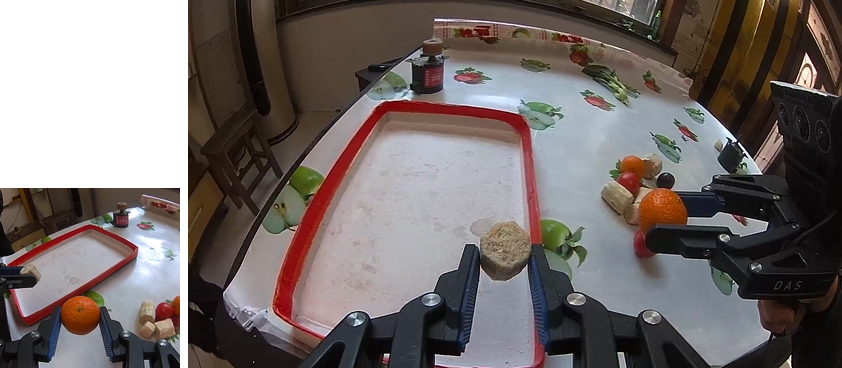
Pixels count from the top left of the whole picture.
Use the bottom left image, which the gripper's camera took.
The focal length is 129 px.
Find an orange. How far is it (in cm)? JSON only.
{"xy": [80, 315], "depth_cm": 10.2}
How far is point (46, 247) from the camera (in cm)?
37.0
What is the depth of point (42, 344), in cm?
7.2
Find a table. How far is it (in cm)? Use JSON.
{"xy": [169, 279], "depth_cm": 23.5}
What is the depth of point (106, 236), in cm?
36.9
